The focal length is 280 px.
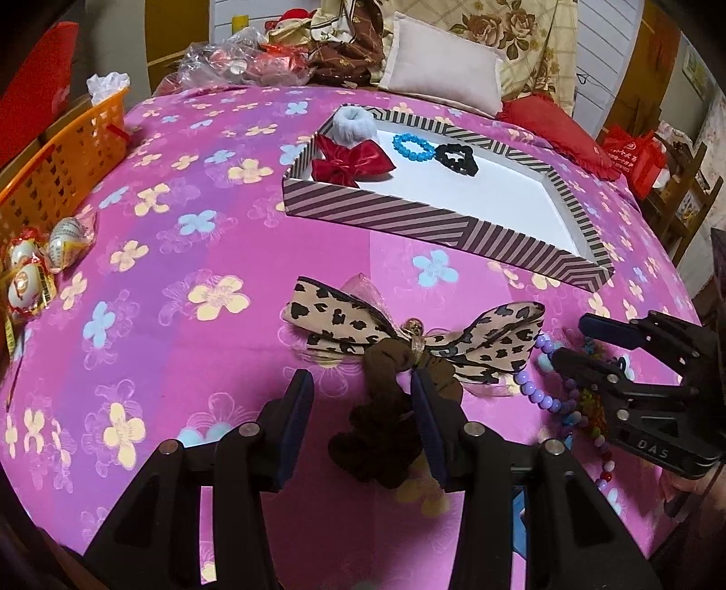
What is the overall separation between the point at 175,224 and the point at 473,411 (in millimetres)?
280

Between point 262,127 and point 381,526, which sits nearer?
point 381,526

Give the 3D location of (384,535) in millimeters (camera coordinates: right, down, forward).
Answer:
(11, 118, 107)

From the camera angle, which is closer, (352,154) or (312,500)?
(312,500)

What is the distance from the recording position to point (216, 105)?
39.9 cm

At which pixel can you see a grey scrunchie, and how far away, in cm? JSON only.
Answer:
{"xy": [356, 123], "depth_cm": 24.7}

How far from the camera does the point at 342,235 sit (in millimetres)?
216

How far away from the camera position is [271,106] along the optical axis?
388 mm

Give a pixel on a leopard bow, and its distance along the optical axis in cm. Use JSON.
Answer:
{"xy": [409, 336], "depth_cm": 15.0}

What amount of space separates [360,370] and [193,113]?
561mm

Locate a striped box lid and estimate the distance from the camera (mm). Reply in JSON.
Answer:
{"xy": [386, 213], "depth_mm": 206}

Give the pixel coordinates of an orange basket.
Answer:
(59, 164)

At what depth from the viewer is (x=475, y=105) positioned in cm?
64.7

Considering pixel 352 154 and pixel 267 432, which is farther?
pixel 352 154

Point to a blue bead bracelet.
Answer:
(413, 148)

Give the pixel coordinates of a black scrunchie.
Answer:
(456,159)

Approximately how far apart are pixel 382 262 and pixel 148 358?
180 mm

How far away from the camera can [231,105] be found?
397 millimetres

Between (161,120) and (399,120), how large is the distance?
1.461ft

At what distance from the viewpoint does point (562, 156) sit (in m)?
0.518

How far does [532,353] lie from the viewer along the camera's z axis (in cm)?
17.8

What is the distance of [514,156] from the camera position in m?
0.329

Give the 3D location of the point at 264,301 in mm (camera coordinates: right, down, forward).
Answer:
(-65, -2, 174)
